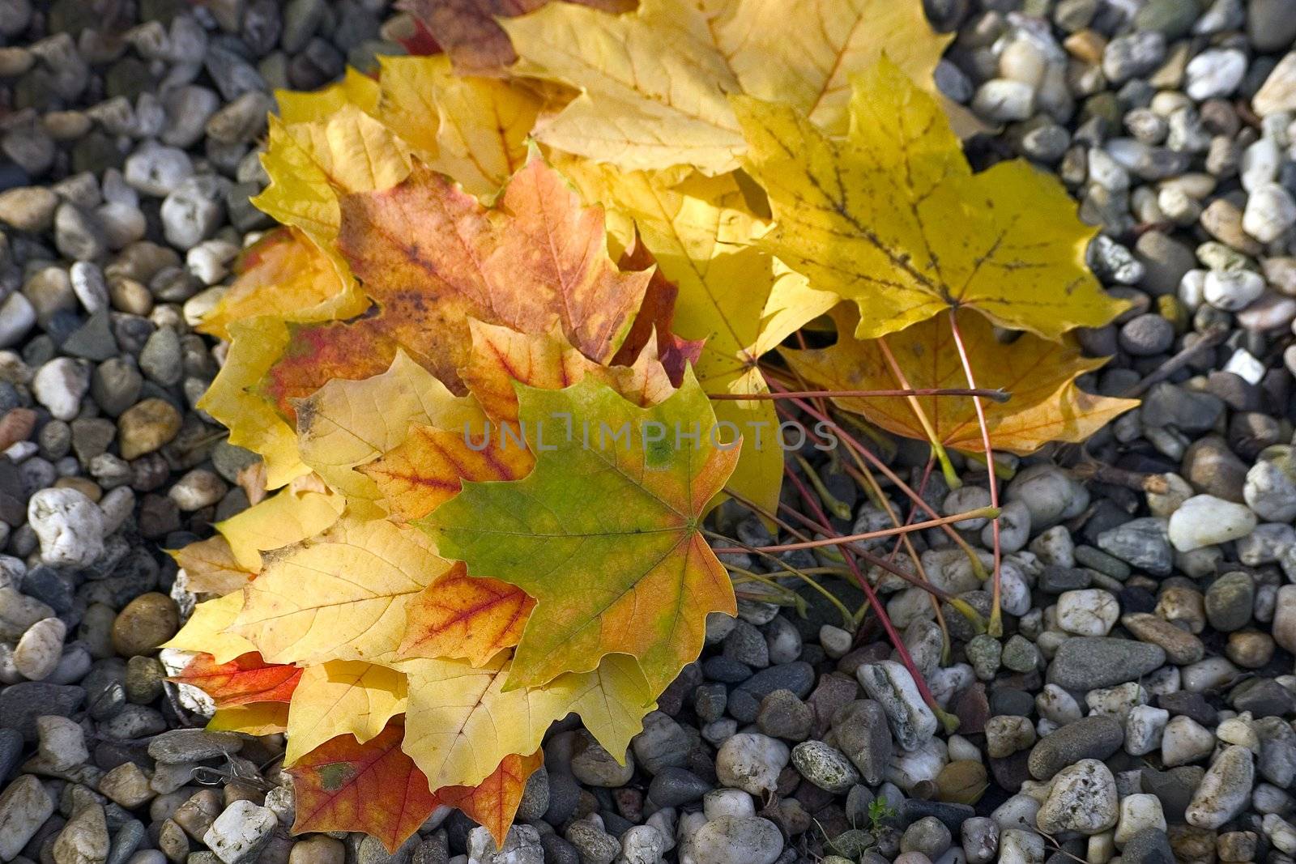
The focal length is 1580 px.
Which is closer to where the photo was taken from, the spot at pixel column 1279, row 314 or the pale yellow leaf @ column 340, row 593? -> The pale yellow leaf @ column 340, row 593.
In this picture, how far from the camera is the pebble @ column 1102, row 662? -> Around 51.9 centimetres.
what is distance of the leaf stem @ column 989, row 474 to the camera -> Around 51.9 centimetres.
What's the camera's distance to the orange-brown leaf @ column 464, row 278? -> Around 50.4 centimetres.
